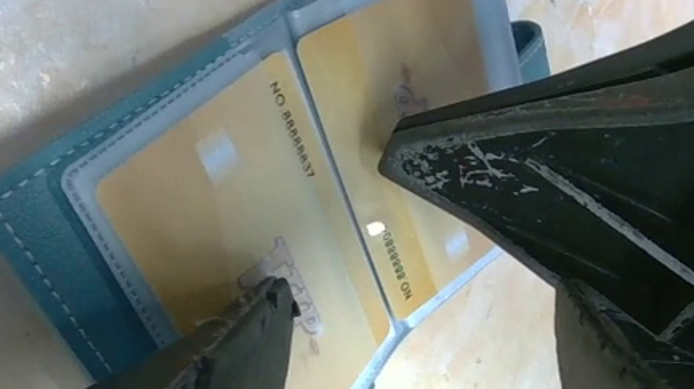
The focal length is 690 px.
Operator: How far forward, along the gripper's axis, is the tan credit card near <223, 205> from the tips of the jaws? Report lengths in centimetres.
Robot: Around 1.1 cm forward.
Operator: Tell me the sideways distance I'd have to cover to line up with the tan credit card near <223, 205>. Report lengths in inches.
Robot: Around 1.6 in to the left.
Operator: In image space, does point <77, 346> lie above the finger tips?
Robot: No.
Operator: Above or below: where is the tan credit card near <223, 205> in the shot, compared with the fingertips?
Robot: In the shot, the tan credit card near <223, 205> is above the fingertips.
